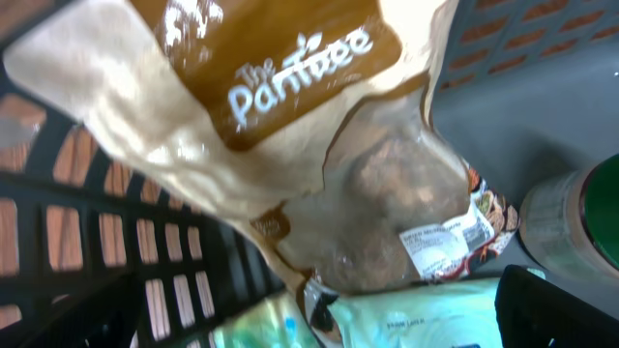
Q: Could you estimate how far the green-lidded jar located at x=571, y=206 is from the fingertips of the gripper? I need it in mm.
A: 153
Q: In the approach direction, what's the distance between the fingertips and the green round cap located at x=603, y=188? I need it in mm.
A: 58
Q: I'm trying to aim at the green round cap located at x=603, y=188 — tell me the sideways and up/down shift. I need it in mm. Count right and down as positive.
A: 138, -2
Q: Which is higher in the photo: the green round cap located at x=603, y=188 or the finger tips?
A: the green round cap located at x=603, y=188
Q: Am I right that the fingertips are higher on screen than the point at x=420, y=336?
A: yes
